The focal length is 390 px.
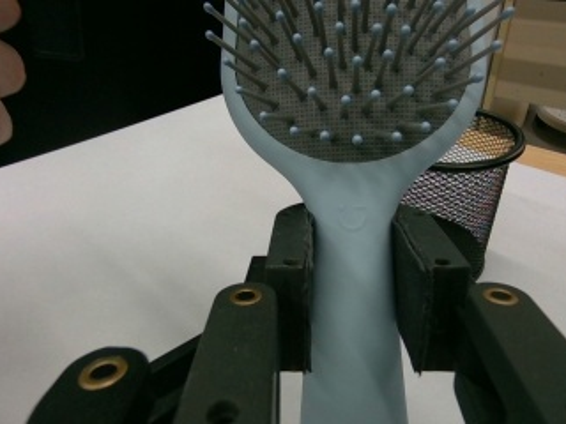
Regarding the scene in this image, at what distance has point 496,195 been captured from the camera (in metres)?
0.214

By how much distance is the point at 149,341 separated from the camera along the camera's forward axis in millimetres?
239

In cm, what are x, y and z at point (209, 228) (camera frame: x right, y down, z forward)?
(-6.1, 1.4, 32.8)

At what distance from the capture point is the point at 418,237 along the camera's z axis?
0.259 feet

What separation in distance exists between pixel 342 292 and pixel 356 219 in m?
0.016

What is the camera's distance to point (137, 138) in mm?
491

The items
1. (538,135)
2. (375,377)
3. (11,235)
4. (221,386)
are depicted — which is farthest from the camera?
(538,135)

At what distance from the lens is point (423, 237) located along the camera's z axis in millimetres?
79

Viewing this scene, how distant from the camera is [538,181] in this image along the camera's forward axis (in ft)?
1.119

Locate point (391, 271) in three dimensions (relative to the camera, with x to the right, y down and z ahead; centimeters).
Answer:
(2.5, 1.4, 8.7)

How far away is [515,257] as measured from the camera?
10.44 inches

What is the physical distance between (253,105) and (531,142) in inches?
76.04

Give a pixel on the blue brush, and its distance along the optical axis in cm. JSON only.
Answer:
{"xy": [358, 257], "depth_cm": 8.4}

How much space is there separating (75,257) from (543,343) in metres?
0.326

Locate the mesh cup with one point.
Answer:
(462, 188)

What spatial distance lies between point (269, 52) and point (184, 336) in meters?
0.197

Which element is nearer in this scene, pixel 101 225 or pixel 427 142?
pixel 427 142

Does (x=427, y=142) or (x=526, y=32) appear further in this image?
(x=526, y=32)

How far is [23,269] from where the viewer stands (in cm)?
30.4
